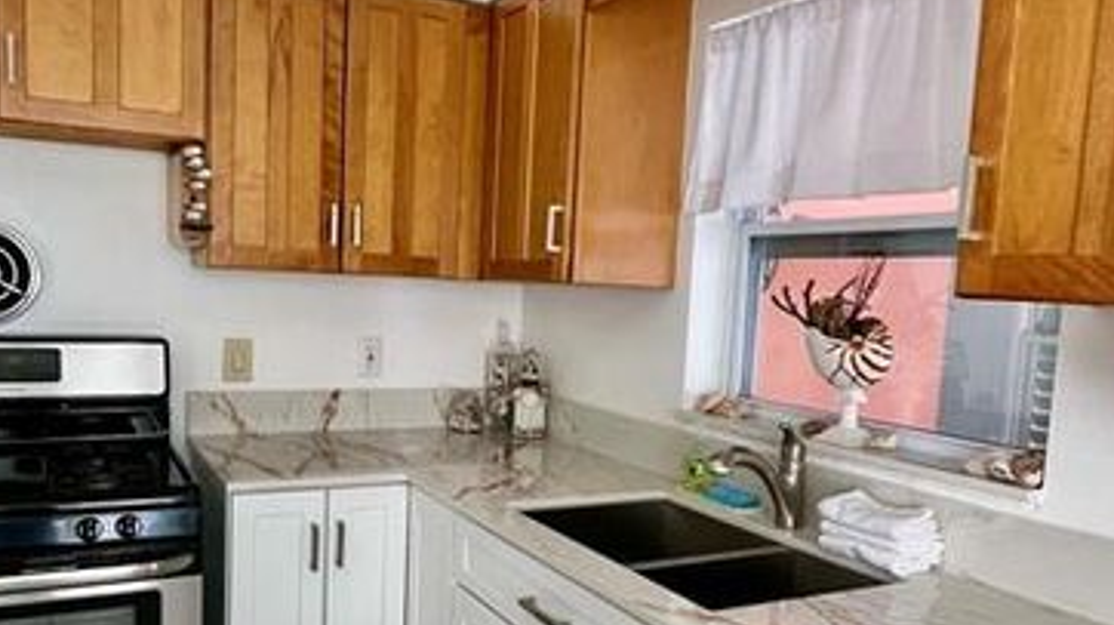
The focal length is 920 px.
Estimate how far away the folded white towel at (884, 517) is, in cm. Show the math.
Opposite edges: (818, 504), (937, 525)
Real span ~ 21.5 cm
Apparent span = sqrt((937 - 818)**2 + (525 - 504)**2) = 121 px
Depth = focal length * real span / apparent span = 920 * 21.5 / 121 = 163.5 cm
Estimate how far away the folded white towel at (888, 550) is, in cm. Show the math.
Opposite edges: (818, 543), (943, 547)
Real span ~ 22.1 cm
Apparent span = sqrt((943 - 818)**2 + (547 - 543)**2) = 125 px
Depth = focal length * real span / apparent span = 920 * 22.1 / 125 = 162.7 cm
